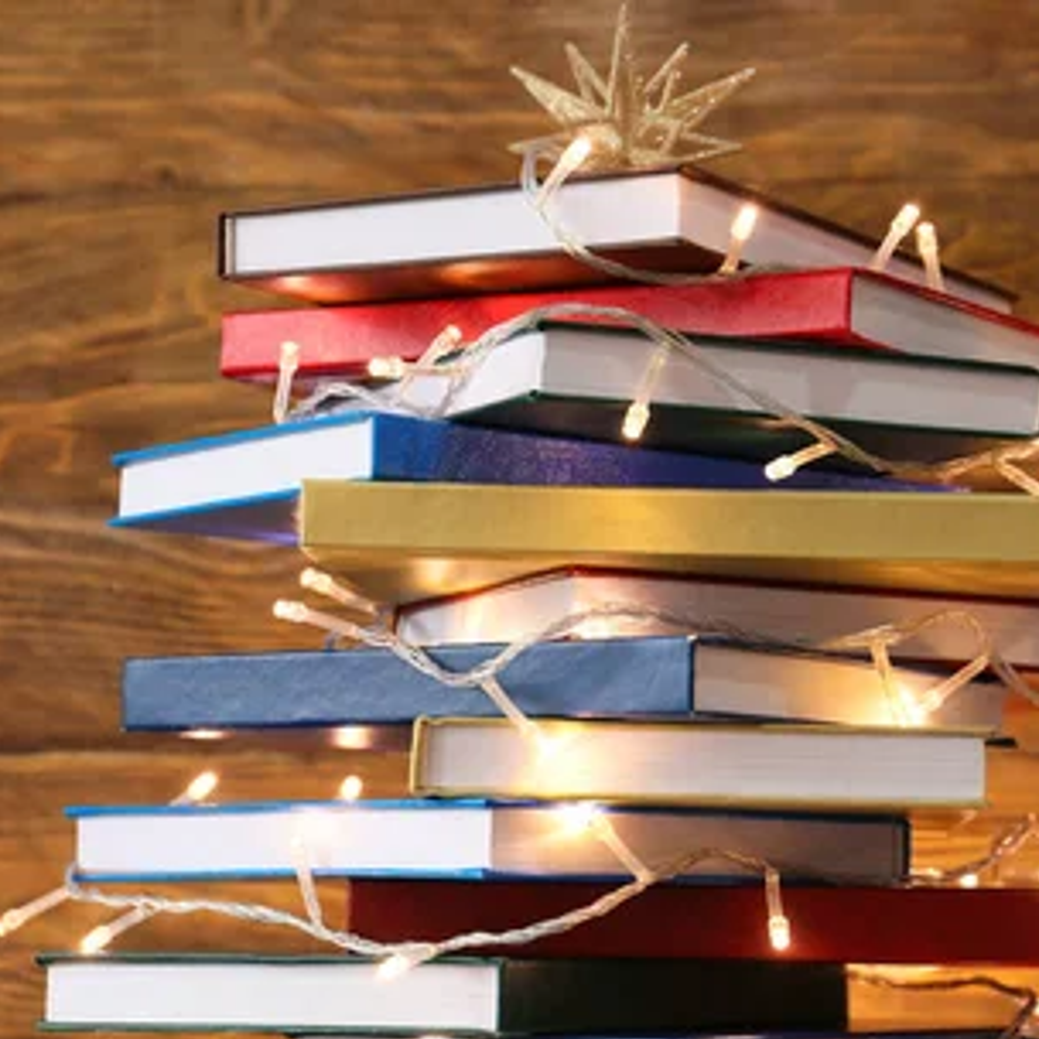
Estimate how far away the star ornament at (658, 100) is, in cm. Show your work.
Endpoints: (510, 72), (756, 72)
Physical size ~ 7.0 cm
Size in pixels = 756 - 510 = 246 px
Focal length ~ 5560 px
Distance = focal length * physical size / size in pixels = 5560 * 7.0 / 246 = 158.2 cm
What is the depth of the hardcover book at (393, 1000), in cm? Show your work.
Endpoints: (46, 990), (846, 1000)
Physical size ~ 22.1 cm
Size in pixels = sqrt((846 - 46)**2 + (1000 - 990)**2) = 800 px
Distance = focal length * physical size / size in pixels = 5560 * 22.1 / 800 = 153.6 cm
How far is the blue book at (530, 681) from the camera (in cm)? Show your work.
Endpoints: (118, 681), (998, 687)
Physical size ~ 24.3 cm
Size in pixels = sqrt((998 - 118)**2 + (687 - 681)**2) = 880 px
Distance = focal length * physical size / size in pixels = 5560 * 24.3 / 880 = 153.5 cm
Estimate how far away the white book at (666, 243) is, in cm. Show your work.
Endpoints: (217, 273), (986, 282)
Physical size ~ 21.6 cm
Size in pixels = sqrt((986 - 217)**2 + (282 - 273)**2) = 769 px
Distance = focal length * physical size / size in pixels = 5560 * 21.6 / 769 = 156.2 cm
